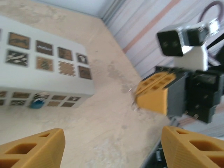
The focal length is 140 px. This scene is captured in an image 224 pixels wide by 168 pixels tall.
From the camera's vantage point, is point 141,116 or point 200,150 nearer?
point 200,150

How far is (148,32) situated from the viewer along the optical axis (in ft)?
2.460

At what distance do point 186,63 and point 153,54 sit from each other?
58.0cm

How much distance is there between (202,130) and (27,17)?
897mm

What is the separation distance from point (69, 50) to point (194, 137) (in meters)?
0.360

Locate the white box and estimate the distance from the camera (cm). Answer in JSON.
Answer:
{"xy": [45, 82], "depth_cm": 27.6}

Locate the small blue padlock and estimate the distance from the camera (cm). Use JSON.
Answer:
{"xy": [36, 102], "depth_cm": 29.3}

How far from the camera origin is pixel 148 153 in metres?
0.472

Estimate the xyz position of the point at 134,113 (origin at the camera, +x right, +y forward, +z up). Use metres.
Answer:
(0.092, 0.541, -0.118)

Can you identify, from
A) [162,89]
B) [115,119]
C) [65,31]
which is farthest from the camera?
[65,31]

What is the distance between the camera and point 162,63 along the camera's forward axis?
73.7 cm

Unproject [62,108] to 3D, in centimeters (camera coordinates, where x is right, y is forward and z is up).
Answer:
(-12.8, 36.2, -6.5)

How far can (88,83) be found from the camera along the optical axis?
13.88 inches

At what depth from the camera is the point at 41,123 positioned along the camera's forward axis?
0.311m

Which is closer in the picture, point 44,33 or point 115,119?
point 44,33

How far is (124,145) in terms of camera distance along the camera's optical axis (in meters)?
0.428

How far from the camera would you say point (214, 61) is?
0.698 ft

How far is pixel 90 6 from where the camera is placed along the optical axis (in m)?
0.811

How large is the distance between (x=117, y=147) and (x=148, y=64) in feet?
1.703
